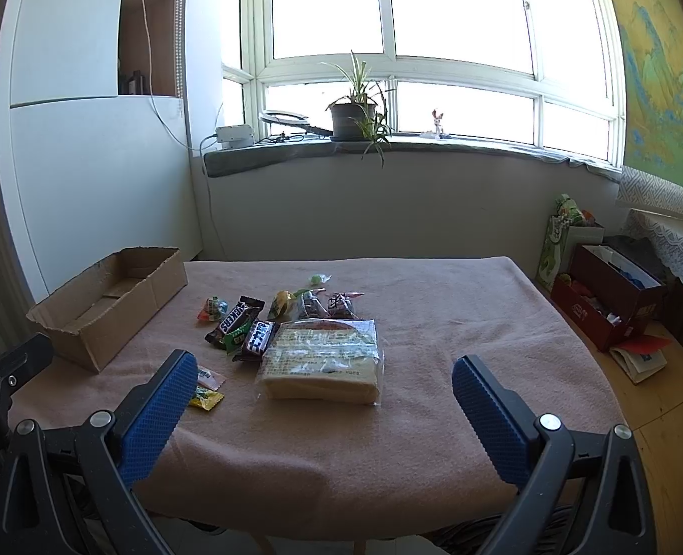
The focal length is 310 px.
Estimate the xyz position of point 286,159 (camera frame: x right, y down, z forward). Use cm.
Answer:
(-15.5, -33.8, 82.9)

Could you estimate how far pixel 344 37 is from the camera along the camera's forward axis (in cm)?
124.7

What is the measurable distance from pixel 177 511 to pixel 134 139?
2.484 ft

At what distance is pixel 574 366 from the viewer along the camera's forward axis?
0.262 metres

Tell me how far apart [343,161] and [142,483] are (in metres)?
0.839

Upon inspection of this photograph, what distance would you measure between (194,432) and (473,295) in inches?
15.48

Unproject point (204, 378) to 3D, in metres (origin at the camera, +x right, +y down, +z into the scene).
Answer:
(-0.140, 0.106, 0.285)

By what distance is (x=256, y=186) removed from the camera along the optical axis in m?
0.864

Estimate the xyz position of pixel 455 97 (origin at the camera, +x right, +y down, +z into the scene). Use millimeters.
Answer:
(617, -940, 1354)

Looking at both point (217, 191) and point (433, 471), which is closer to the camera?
point (433, 471)

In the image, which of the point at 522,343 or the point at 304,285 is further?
the point at 304,285

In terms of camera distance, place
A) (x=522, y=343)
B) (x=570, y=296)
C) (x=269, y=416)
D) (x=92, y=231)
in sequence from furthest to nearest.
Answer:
(x=570, y=296) > (x=92, y=231) > (x=522, y=343) > (x=269, y=416)

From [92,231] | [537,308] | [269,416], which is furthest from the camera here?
[92,231]

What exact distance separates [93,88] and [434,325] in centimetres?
77.3

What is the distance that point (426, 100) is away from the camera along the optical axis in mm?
1369

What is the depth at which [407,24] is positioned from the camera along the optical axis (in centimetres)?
119.1

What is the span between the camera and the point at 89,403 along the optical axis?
9.09 inches

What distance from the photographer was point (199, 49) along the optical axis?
29.63 inches

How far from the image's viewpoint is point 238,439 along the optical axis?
0.226 metres

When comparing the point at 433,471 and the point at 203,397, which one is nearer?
the point at 433,471

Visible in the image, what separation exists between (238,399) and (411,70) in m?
1.627

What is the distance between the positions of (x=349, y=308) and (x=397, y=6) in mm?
1680

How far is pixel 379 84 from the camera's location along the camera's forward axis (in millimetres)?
1342
